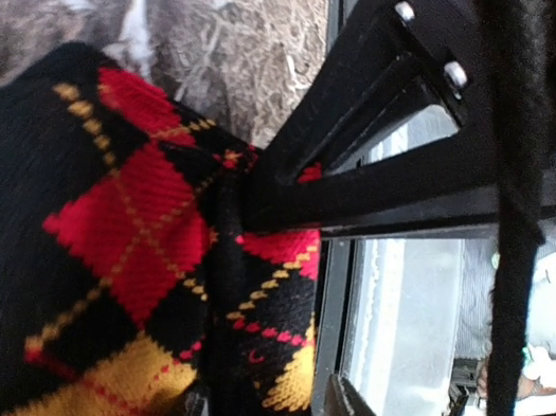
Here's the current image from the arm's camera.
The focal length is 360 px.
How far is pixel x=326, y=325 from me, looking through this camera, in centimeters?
16.0 cm
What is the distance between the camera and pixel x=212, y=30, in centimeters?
10.5 cm
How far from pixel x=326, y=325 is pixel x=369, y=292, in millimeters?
45 mm
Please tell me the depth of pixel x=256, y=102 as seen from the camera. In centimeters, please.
12.2 cm
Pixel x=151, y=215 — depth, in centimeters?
7.7 cm
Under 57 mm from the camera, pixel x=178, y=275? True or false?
False
